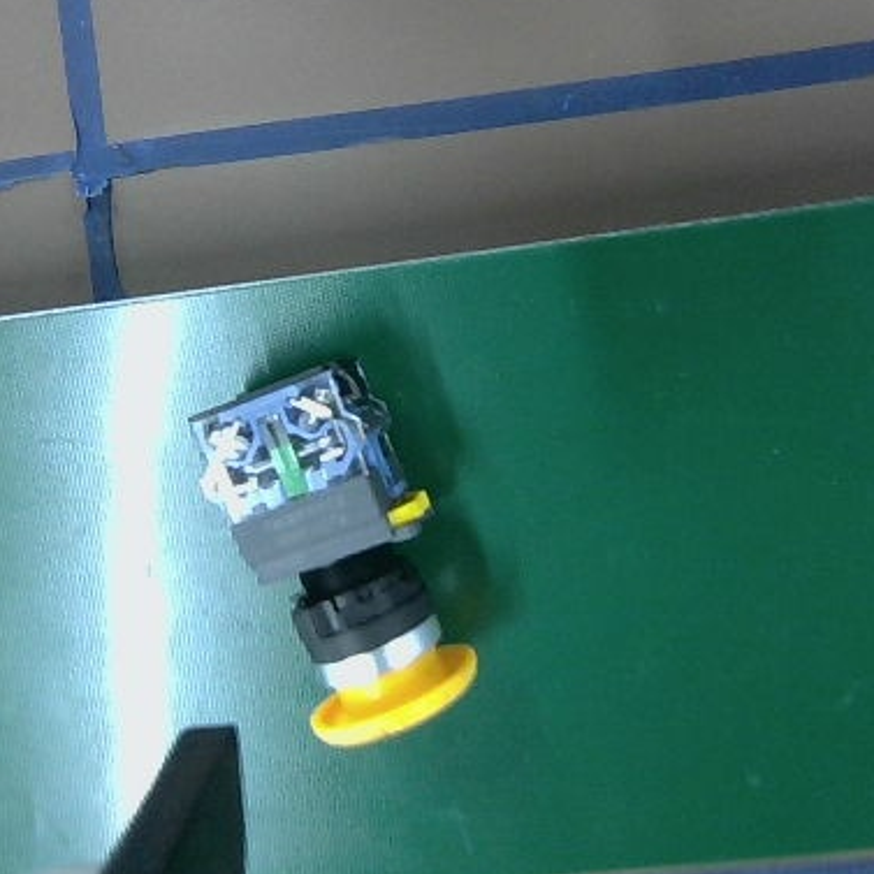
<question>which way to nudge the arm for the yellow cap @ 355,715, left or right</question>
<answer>Left</answer>
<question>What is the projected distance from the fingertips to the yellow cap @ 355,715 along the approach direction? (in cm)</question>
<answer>~7.3 centimetres</answer>
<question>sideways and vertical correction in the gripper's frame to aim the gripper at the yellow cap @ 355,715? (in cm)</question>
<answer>Left 4.0 centimetres, down 2.7 centimetres</answer>
